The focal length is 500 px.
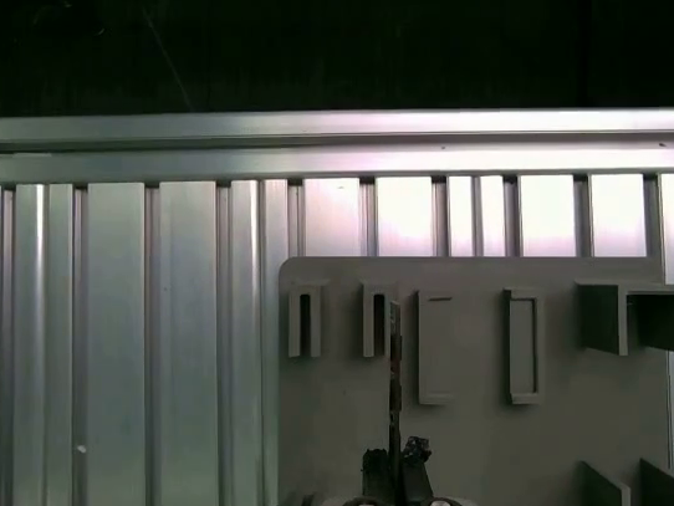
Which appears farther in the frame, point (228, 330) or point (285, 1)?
point (285, 1)

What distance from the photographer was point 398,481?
14.7cm

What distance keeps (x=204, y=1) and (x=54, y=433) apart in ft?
3.393

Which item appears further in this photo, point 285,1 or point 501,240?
point 285,1

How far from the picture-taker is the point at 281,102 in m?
1.057

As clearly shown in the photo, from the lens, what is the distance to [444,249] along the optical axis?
26.7 cm

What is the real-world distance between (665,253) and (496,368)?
0.116 metres

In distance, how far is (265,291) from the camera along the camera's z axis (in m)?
0.268

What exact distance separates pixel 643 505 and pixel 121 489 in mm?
276

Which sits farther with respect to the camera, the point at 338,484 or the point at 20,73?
the point at 20,73

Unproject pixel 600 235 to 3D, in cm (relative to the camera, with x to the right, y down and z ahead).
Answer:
(14.5, -1.0, 26.5)

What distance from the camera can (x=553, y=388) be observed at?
0.255 metres

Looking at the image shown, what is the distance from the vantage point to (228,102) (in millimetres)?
1060

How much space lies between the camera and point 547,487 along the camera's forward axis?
0.252 m

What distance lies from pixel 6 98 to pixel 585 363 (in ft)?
4.068

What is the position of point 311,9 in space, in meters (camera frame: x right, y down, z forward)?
(-0.054, -0.523, 1.066)

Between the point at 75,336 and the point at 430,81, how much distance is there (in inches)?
37.37

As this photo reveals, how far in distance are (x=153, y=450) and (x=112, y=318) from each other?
74 mm

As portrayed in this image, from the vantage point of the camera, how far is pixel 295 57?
1060mm

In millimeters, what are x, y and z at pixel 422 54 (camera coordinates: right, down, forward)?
(184, -427, 1057)

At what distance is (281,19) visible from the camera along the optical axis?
1.066 metres
